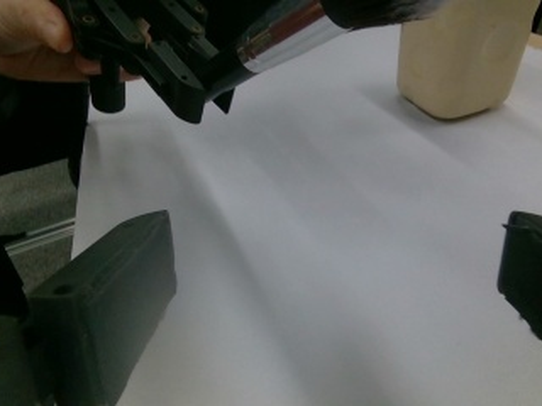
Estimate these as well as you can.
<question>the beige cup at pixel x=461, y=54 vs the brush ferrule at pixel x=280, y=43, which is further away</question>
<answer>beige cup</answer>
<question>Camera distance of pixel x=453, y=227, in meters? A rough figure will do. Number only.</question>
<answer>0.22</answer>
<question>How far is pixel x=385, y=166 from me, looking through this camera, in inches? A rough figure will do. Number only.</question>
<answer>11</answer>
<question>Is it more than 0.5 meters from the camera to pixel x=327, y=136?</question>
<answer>No.</answer>
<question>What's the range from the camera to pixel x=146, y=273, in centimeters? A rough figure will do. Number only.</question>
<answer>8</answer>
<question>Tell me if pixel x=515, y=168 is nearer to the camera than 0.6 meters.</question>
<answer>Yes.</answer>
